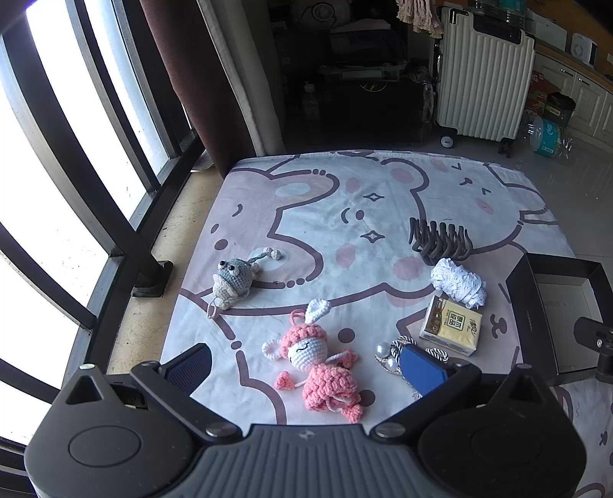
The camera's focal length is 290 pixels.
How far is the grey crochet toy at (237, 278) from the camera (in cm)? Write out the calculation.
True size: about 5.7 cm
Opposite edges: (219, 263), (250, 289)
Size in the image = sqrt((250 - 219)^2 + (289 - 263)^2) = 40 px
Distance from the camera = focal length * true size / size in the image = 290 * 5.7 / 40 = 41.3 cm
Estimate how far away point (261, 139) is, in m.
0.567
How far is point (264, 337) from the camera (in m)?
0.368
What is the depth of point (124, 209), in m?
0.454
